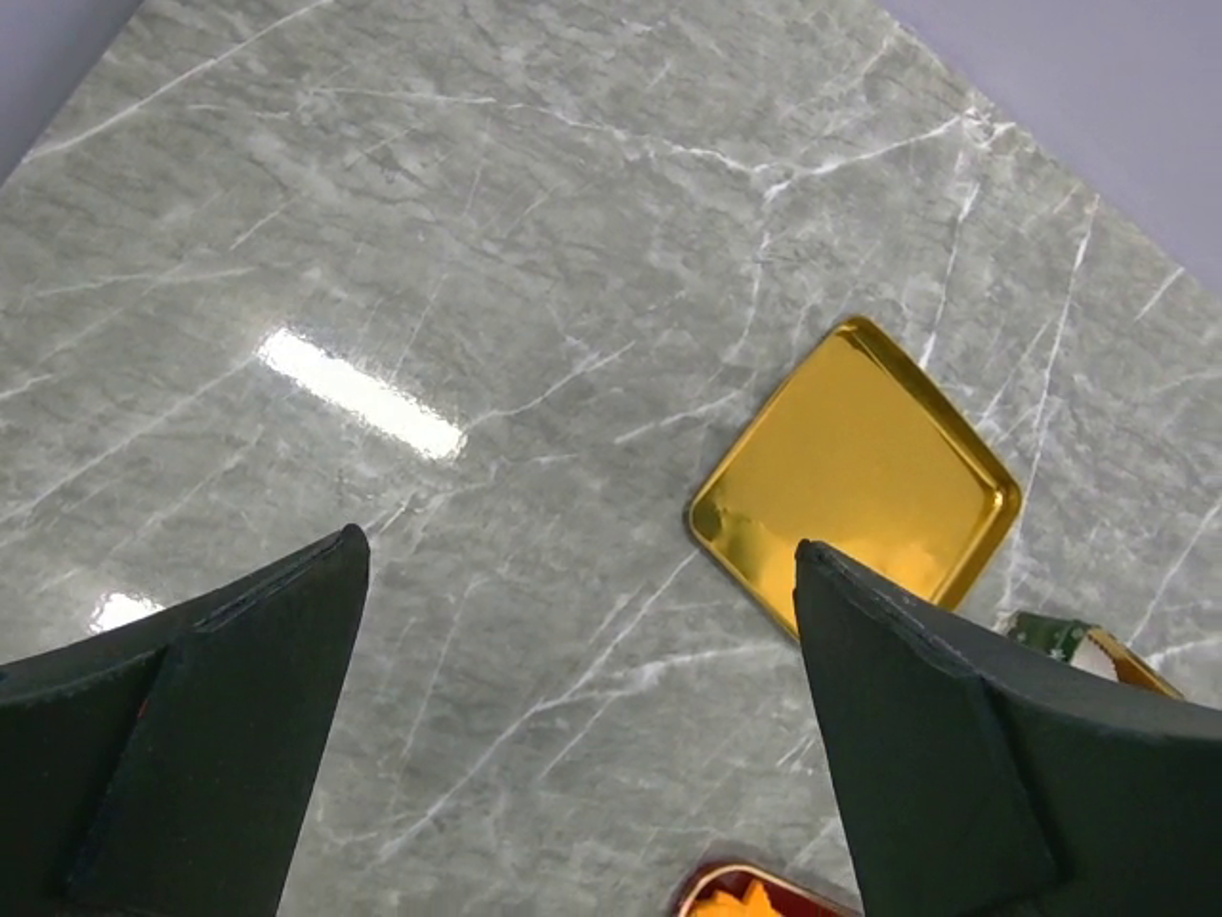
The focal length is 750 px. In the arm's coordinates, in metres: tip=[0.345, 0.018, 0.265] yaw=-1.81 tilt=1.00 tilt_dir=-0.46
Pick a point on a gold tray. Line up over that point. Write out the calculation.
Gold tray: pixel (860, 459)
Where the gripper would land: (442, 532)
Gap right in the picture ≈ 0.250 m
Gap up in the picture ≈ 0.048 m
Picture right, in the arm's axes = (cos(yaw), sin(yaw)) = (cos(-1.81), sin(-1.81)) = (-0.237, -0.972)
Picture up, in the arm's axes = (-sin(yaw), cos(yaw)) = (0.972, -0.237)
Move = gap right * picture right + gap up * picture up = 0.250 * (-0.237, -0.972) + 0.048 * (0.972, -0.237) = (-0.013, -0.254) m
Target = tip + move = (0.345, 0.018) + (-0.013, -0.254) = (0.332, -0.236) m
Distance to move = sqrt((-0.013)^2 + (-0.254)^2) = 0.254 m
Lined up to begin with (within 0.02 m)? 0.254 >= 0.02, so no
